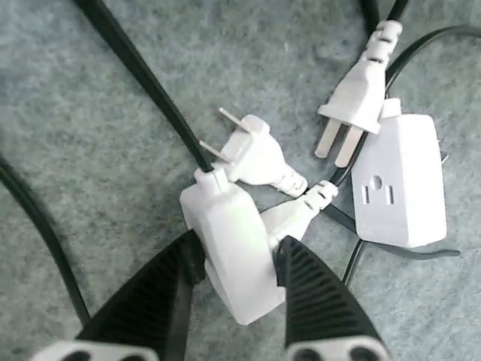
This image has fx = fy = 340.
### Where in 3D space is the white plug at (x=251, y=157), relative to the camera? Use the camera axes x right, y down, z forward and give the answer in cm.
(0.2, -0.9, 13.4)

